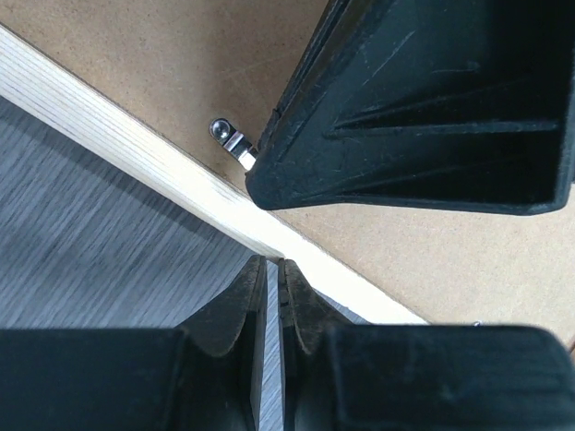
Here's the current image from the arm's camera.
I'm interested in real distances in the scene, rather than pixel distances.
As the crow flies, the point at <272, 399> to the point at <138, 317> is 8.4 centimetres.
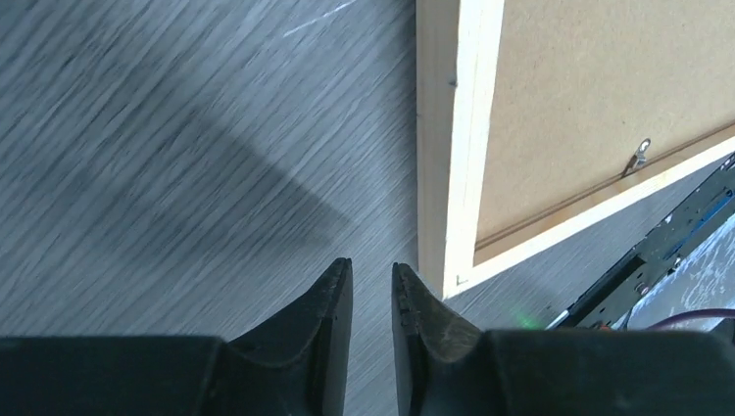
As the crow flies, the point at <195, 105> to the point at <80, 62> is 2.5 centimetres.
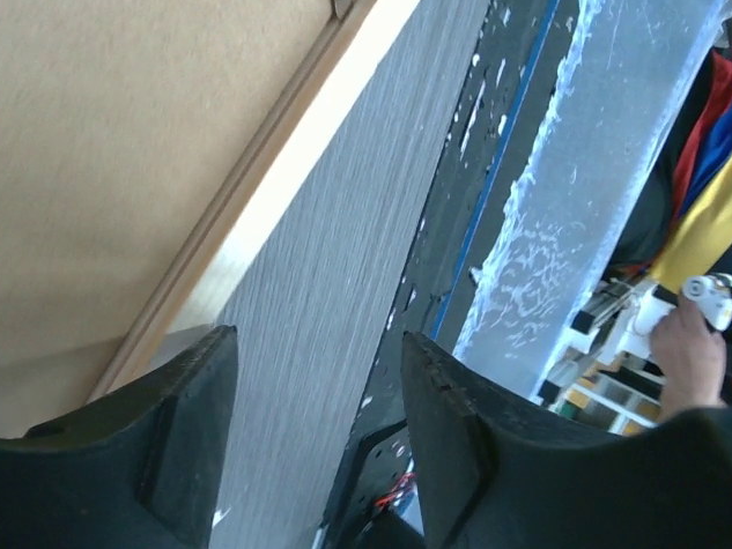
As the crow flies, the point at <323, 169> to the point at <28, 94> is 10.4 centimetres.
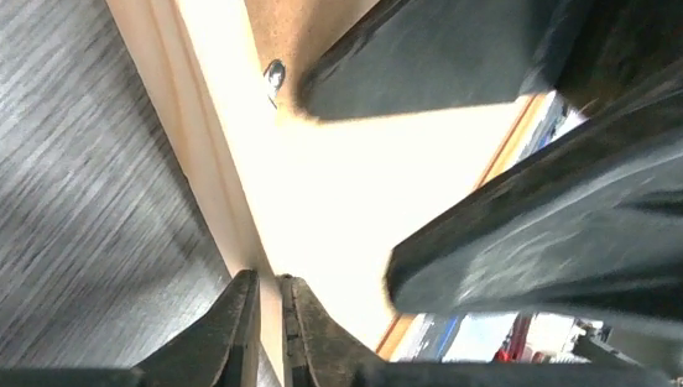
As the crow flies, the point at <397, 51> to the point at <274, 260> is 6.1 centimetres.
